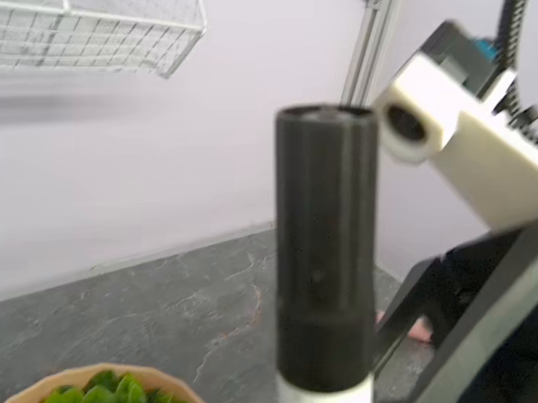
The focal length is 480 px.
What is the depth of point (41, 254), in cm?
53.7
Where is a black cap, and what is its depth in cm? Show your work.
Pixel: (324, 137)
Edge pixels: (277, 249), (373, 249)
Apparent size = 373 - 277 = 96 px
Real size ≈ 1.2 cm
Depth = focal length × real size / apparent size = 480 × 1.2 / 96 = 6.0 cm
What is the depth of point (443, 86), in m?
0.183
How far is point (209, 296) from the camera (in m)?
0.588
